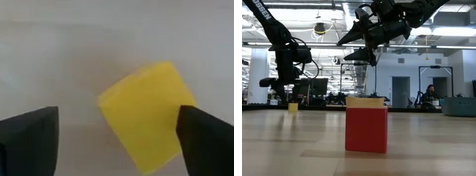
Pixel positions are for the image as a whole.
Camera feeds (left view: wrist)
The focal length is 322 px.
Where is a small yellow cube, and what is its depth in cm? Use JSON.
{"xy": [142, 127], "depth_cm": 11.7}
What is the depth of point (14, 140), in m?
0.072
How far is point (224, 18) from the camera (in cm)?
13.9
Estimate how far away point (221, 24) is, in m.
0.139
